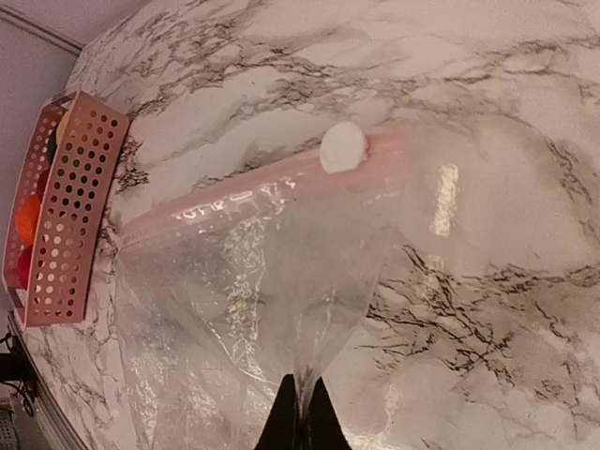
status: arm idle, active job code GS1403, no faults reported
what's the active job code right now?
the active job code is GS1403.

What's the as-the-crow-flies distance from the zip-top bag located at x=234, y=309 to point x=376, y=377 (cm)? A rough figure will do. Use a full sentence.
Between the zip-top bag located at x=234, y=309 and point x=376, y=377, the distance is 11 centimeters.

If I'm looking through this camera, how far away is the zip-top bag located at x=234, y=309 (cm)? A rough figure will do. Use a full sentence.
The z-distance from the camera to the zip-top bag located at x=234, y=309 is 22 centimeters.

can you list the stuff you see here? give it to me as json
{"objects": ["clear plastic bag with pink strip", "white round piece", "pink perforated basket", "colorful items in the basket", "marbled surface", "black gripper tips"]}

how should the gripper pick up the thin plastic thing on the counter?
pinch a loose fold gently

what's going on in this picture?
a gripper is over a clear plastic bag with a pink strip along one edge, lying on a marbled surface with a pink perforated basket off to the left.

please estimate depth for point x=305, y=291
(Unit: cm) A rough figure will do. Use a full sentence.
The camera's distance to point x=305, y=291 comes out to 20 centimeters.

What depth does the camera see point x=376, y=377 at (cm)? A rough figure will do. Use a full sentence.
Looking through the camera, point x=376, y=377 is about 16 centimeters away.

